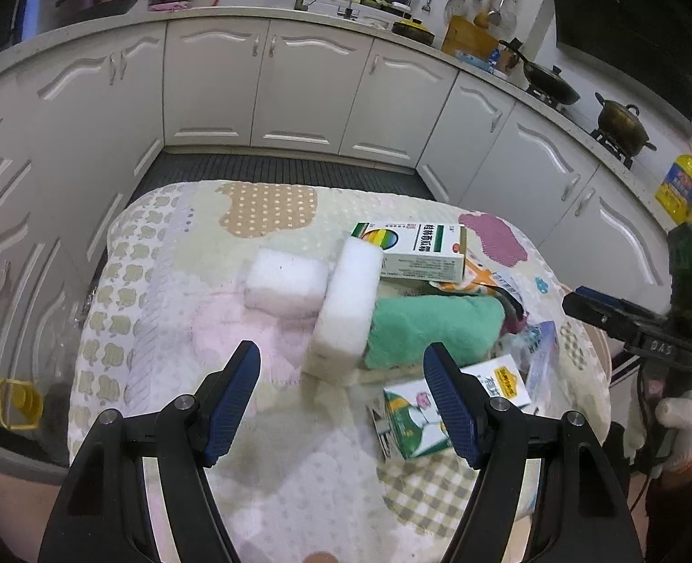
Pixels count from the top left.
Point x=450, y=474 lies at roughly 16.3 cm from the camera.
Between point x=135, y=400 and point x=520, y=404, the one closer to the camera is point x=135, y=400.
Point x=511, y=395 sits 17.4 cm from the camera.
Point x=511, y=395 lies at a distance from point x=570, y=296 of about 8.9 cm.
